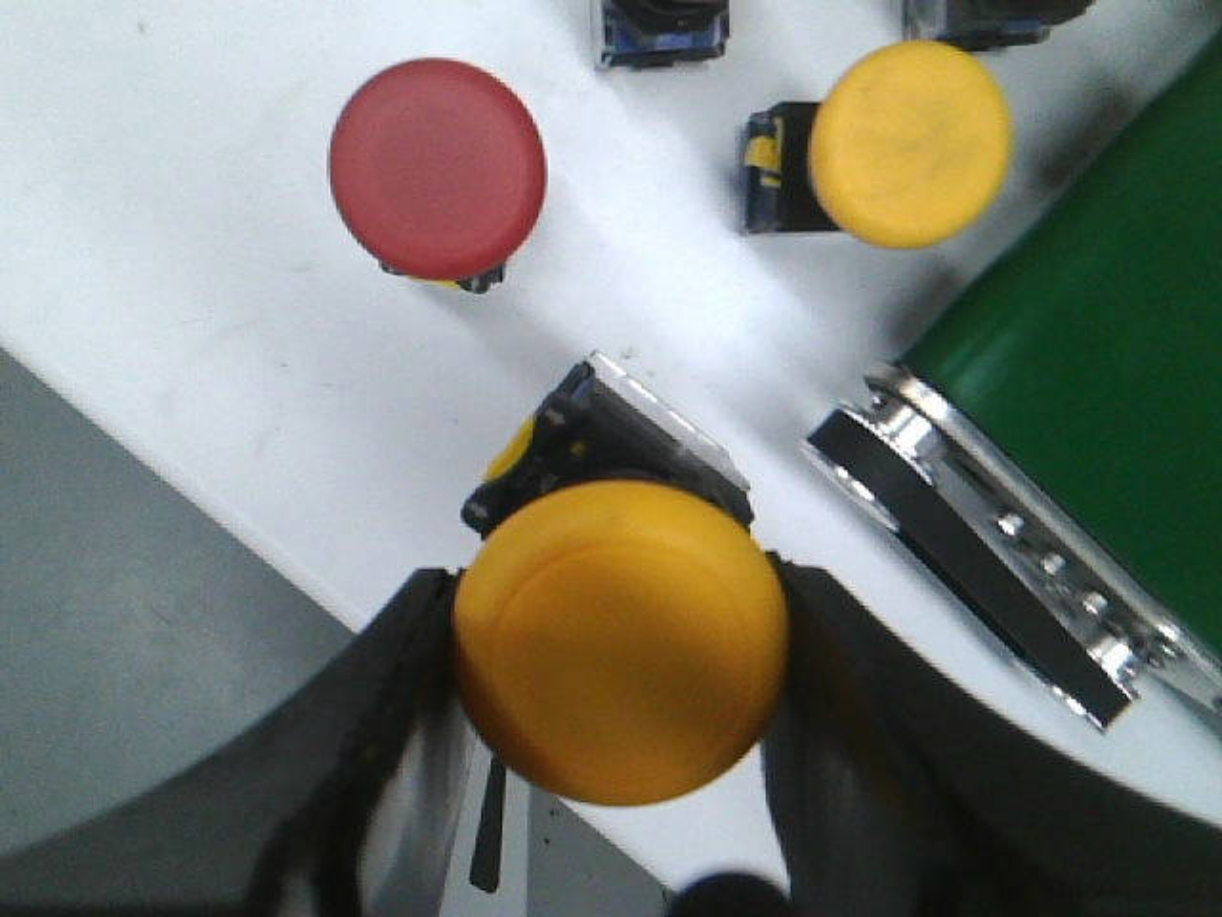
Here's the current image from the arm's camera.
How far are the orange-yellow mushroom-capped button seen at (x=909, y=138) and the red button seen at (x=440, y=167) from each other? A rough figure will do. 9 cm
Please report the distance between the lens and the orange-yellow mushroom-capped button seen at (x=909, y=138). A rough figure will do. 18 cm
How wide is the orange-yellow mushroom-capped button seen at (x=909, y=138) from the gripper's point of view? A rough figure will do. 4 cm
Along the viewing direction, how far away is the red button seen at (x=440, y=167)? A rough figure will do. 17 cm
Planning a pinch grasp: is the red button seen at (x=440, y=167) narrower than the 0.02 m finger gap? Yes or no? no
